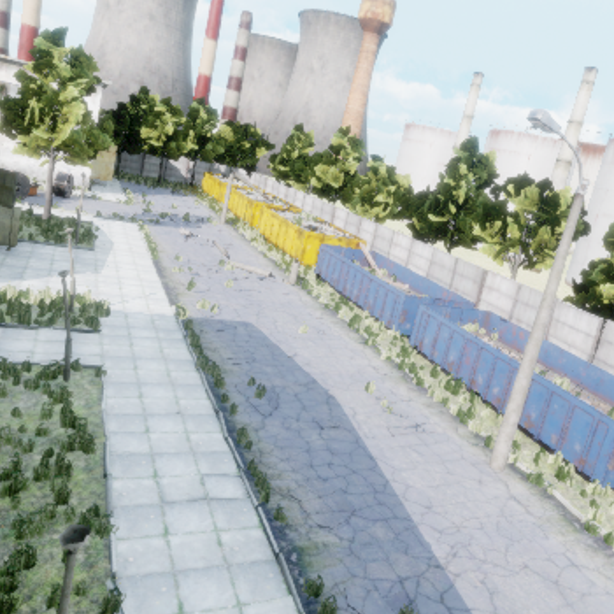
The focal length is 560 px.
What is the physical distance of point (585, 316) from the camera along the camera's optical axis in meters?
25.7

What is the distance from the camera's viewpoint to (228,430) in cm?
1623

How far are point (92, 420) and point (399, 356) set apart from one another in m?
14.1

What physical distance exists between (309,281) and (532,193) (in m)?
15.1

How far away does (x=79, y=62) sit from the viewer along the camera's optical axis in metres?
34.7

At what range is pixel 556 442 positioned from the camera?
18.5 m

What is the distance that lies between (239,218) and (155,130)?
20.3 meters

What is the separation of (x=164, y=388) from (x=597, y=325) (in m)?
19.2

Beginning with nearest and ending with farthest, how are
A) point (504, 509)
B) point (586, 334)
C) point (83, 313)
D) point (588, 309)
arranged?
point (504, 509) < point (83, 313) < point (586, 334) < point (588, 309)

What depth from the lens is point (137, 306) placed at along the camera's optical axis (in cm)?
2495

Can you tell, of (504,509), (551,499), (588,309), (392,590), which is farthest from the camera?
(588,309)

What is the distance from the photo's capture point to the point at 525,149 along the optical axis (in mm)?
73142

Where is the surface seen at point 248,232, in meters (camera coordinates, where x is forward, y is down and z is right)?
(49.50, -6.66, -5.00)

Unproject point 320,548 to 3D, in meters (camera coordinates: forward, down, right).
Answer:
(12.23, 5.09, 0.33)

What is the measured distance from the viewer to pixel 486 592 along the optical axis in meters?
11.9

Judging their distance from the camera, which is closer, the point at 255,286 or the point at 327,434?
the point at 327,434

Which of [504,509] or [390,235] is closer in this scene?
[504,509]

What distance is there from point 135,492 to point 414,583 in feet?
20.6

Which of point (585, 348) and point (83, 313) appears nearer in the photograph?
point (83, 313)

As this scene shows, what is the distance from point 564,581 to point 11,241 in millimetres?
28084

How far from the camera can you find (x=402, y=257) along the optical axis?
41.4 meters

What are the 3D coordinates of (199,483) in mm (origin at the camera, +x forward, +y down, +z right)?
(13532, 4056, -2452)

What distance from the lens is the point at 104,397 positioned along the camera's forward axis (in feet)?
53.7
